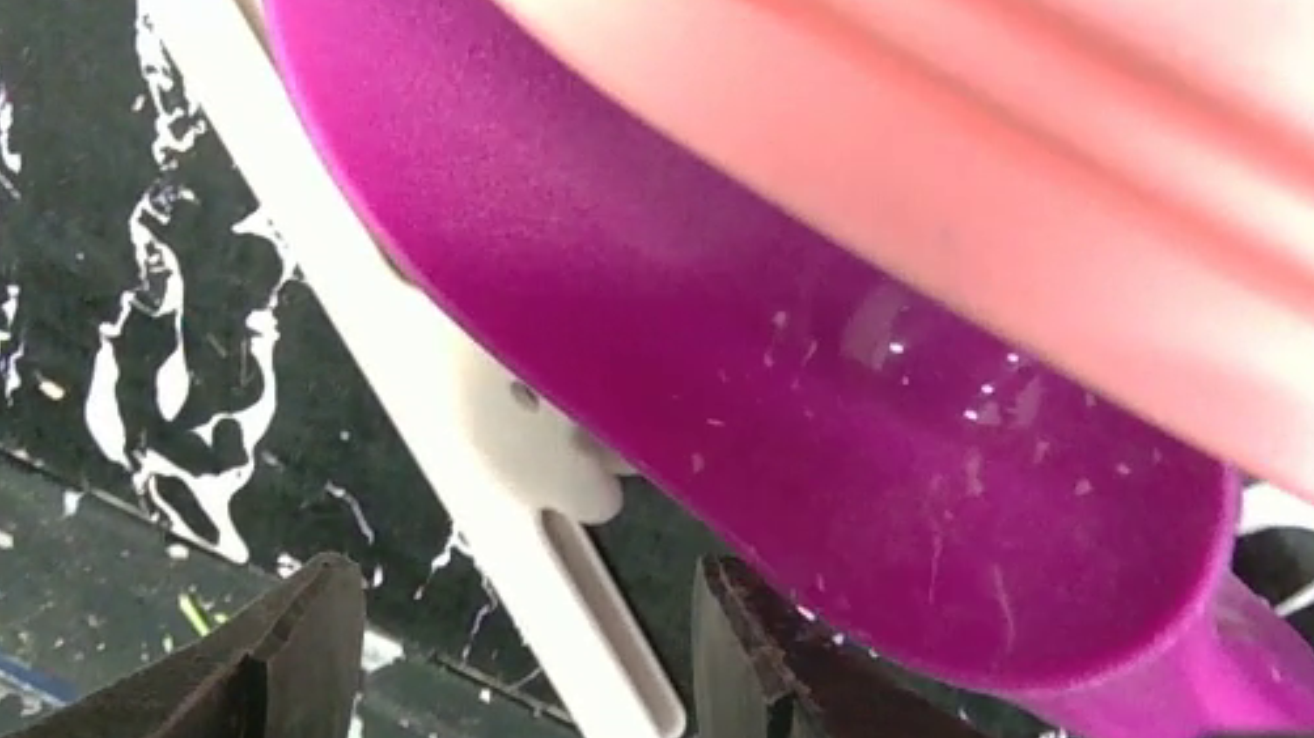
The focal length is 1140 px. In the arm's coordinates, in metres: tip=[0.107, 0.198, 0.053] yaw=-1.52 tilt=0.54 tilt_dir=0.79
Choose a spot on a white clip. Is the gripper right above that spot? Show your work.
White clip: at (511, 464)
Where the gripper would land: (603, 474)
Error right in the picture ~ -0.016 m
Error up in the picture ~ -0.002 m
Picture right, in the arm's axes = (cos(yaw), sin(yaw)) = (cos(-1.52), sin(-1.52)) = (0.051, -0.999)
Picture up, in the arm's axes = (-sin(yaw), cos(yaw)) = (0.999, 0.051)
Move = error right * picture right + error up * picture up = -0.016 * (0.051, -0.999) + (-0.002) * (0.999, 0.051) = (-0.003, 0.016) m
Goal = tip + move = (0.107, 0.198) + (-0.003, 0.016) = (0.104, 0.214) m
Distance to move = sqrt((-0.003)**2 + 0.016**2) = 0.016 m
Lined up (within 0.02 m)? 0.016 < 0.02, so yes
